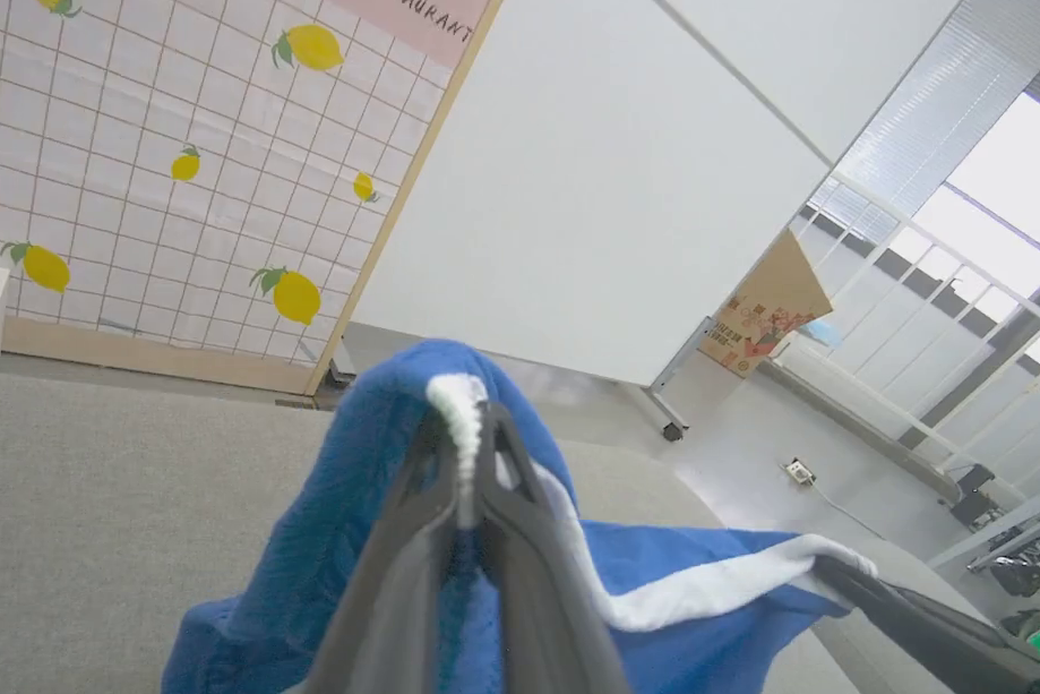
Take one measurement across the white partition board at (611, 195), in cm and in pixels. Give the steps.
Real size ≈ 75.3 cm
Endpoints: (531, 359), (690, 37)
Apparent size = √((690 − 531)² + (359 − 37)²) = 359 px
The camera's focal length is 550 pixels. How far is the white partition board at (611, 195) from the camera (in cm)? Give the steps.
Depth = focal length × real size / apparent size = 550 × 75.3 / 359 = 115.4 cm
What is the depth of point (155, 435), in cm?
34.9
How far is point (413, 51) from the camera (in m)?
0.718
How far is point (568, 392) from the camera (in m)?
1.730
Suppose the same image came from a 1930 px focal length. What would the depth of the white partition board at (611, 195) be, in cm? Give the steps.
Depth = focal length × real size / apparent size = 1930 × 75.3 / 359 = 404.8 cm
